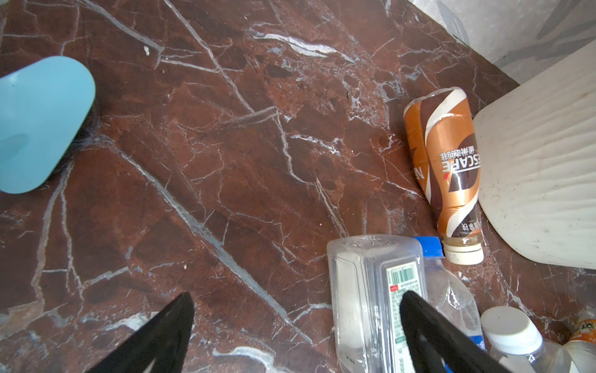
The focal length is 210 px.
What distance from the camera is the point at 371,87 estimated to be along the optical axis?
0.260m

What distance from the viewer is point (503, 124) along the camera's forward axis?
0.245 meters

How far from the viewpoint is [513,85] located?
0.356 metres

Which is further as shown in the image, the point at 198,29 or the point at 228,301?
the point at 198,29

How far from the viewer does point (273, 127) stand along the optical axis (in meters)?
0.208

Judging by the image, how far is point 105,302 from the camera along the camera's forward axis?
0.142 metres

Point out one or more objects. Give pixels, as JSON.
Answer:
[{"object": "clear square bottle", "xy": [367, 291]}]

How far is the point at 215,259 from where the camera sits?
167 mm

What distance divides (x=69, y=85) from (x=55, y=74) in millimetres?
11

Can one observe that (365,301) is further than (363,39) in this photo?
No

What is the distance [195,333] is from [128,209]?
10.0cm

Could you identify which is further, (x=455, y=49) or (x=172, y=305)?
(x=455, y=49)

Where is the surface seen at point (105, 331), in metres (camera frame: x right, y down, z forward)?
(-0.128, 0.090, 0.139)

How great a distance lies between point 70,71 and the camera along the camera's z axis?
0.146 m

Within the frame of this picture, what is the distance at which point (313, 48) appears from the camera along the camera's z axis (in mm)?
246

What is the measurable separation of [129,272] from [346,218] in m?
0.181

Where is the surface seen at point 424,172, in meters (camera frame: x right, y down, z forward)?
(0.134, -0.013, 0.220)

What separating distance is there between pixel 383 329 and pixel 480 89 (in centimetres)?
37.7
